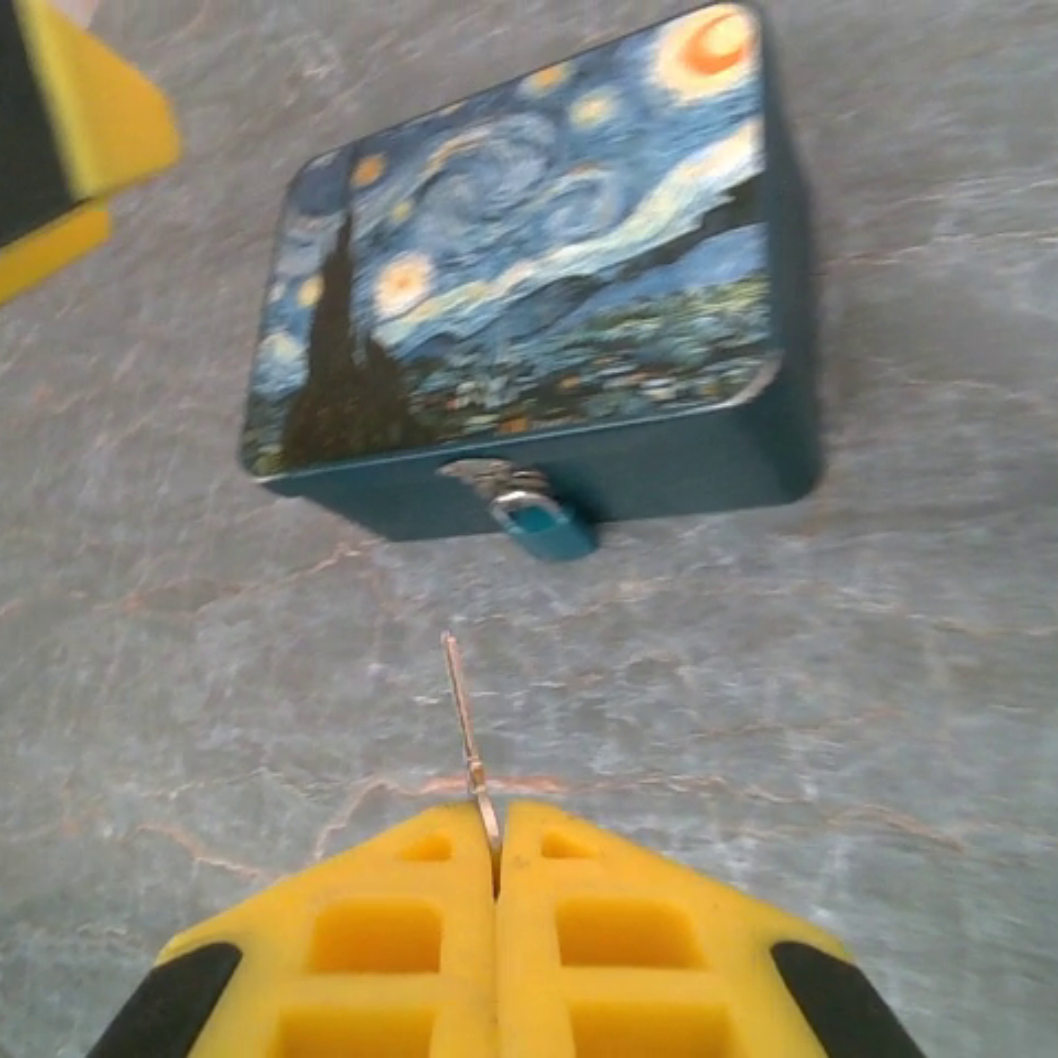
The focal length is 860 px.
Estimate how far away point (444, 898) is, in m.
0.071
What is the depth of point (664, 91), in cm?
24.1
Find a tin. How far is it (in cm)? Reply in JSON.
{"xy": [514, 265], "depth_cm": 24.9}
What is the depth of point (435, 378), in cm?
25.0
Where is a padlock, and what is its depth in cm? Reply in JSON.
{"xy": [536, 519], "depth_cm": 27.0}
